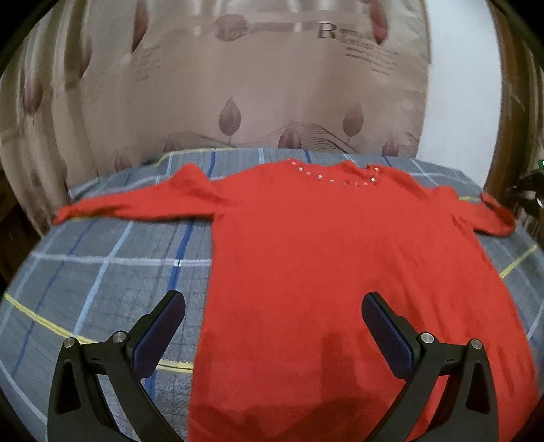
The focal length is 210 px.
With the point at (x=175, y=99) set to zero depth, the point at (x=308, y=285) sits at -7.5 inches.
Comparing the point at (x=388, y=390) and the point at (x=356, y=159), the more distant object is the point at (x=356, y=159).
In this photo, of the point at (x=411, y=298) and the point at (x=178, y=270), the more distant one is the point at (x=178, y=270).
